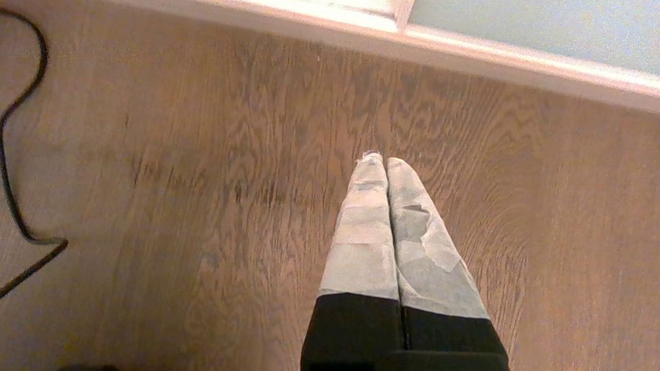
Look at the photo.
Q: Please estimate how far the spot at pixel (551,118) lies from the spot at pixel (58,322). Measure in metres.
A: ~0.879 metres
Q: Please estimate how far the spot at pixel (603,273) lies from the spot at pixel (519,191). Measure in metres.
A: ~0.201 metres
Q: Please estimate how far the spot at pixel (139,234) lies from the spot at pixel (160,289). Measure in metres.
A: ~0.095 metres
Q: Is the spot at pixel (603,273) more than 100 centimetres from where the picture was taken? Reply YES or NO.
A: NO
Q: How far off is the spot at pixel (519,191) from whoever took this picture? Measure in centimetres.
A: ~63.1 centimetres
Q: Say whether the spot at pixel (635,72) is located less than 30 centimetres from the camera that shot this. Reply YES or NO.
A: NO
